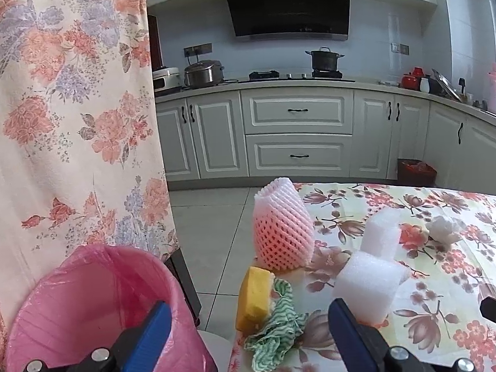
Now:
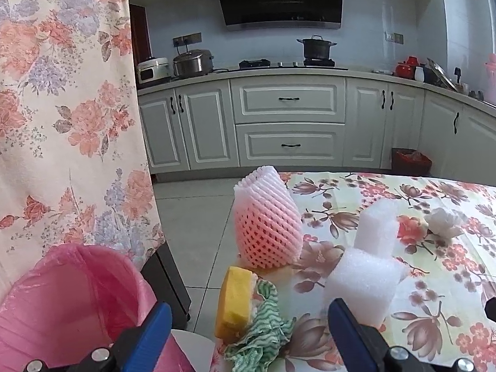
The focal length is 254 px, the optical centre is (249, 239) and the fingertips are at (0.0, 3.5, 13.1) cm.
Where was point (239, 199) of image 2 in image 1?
[259, 207]
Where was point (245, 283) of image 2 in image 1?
[264, 280]
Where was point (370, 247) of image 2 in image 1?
[374, 252]
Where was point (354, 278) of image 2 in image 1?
[360, 277]
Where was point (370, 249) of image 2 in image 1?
[375, 253]
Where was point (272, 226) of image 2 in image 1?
[288, 231]
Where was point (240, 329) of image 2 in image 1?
[260, 321]
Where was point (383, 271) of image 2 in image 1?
[386, 271]
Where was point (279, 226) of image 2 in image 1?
[294, 232]
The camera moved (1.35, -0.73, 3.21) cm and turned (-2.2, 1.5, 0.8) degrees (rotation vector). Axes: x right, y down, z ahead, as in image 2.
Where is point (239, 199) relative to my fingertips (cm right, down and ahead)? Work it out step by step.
Match in image 1: (259, 207)
Lens distortion: small
Corrected for the turn = (259, 207) rotated by (2.2, -1.5, -0.8) degrees = (252, 197)
Parallax in x = 252 − 239 = 13 px
Pixels from centre = 252 − 249 = 3 px
Depth = (focal length × move right − pixels from centre × move ahead) ÷ parallax = (254 × 1.35 − 3 × 3.21) ÷ 13 = (342.9 − 9.63) ÷ 13 = 333.27 ÷ 13 = 25.6 cm
Right of the camera = (x − centre x) × depth ÷ focal length = (239 − 249) × 25.6 ÷ 254 = -1.0 cm
Down from the camera = (y − centre y) × depth ÷ focal length = (199 − 239) × 25.6 ÷ 254 = -4.0 cm
From the fingertips = (right, down, depth) − fingertips = (-1.0, -4.0, 25.6) − (0.0, 3.5, 13.1) = (-1.0, -7.5, 12.5) cm
Between the fingers? no
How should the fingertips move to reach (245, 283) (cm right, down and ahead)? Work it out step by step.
Match in image 1: (264, 280)
Lens distortion: small
Corrected for the turn = (264, 280) rotated by (2.2, -1.5, -0.8) degrees = (258, 270)
Parallax in x = 258 − 245 = 13 px
Pixels from centre = 258 − 249 = 9 px
Depth = (focal length × move right − pixels from centre × move ahead) ÷ parallax = (254 × 1.35 − 9 × 3.21) ÷ 13 = (342.9 − 28.89) ÷ 13 = 314.01 ÷ 13 = 24.2 cm
Right of the camera = (x − centre x) × depth ÷ focal length = (245 − 249) × 24.2 ÷ 254 = -0.4 cm
Down from the camera = (y − centre y) × depth ÷ focal length = (283 − 239) × 24.2 ÷ 254 = 4.2 cm
From the fingertips = (right, down, depth) − fingertips = (-0.4, 4.2, 24.2) − (0.0, 3.5, 13.1) = (-0.4, 0.7, 11.1) cm
Between the fingers? no
